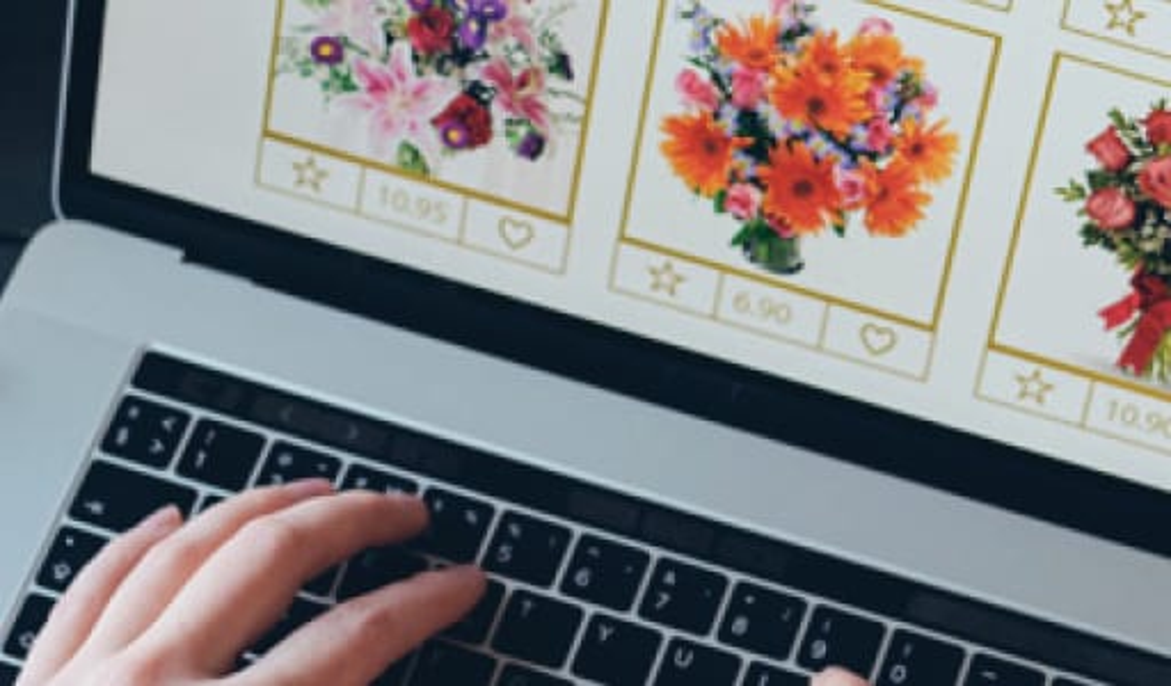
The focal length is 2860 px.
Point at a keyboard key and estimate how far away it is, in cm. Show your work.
Position in the image: (124, 497)
Endpoints: (74, 499), (193, 495)
Span in the image = √((193 - 74)² + (499 - 495)²) = 119 px
Real span ≈ 2.7 cm
Distance = focal length · real span / span in the image = 2860 · 2.7 / 119 = 64.9 cm
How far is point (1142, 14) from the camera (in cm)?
62.2
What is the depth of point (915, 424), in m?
0.659
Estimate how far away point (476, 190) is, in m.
0.664
